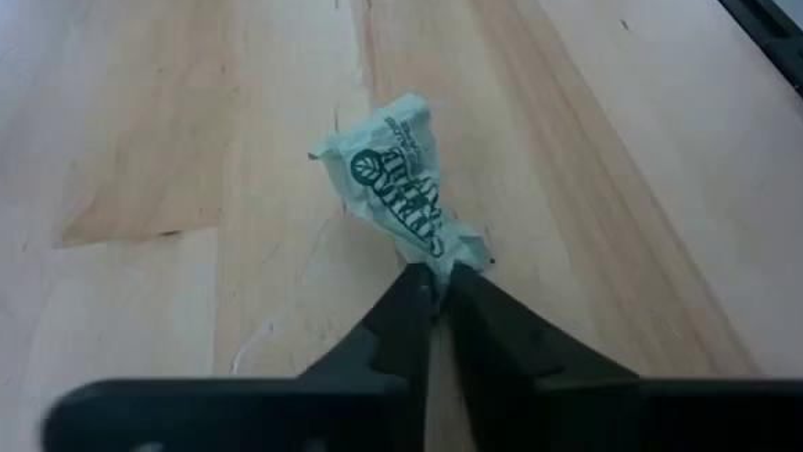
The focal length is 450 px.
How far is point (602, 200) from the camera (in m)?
0.118
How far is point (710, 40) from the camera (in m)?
0.150
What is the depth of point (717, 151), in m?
0.126
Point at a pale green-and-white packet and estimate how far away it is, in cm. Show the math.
Location: (377, 158)
Endpoints: (364, 122), (448, 276)
Span in the image = √((448 − 364)² + (276 − 122)²) = 175 px
Actual span ≈ 4.0 cm
Depth = focal length × actual span ÷ span in the image = 450 × 4.0 ÷ 175 = 10.3 cm
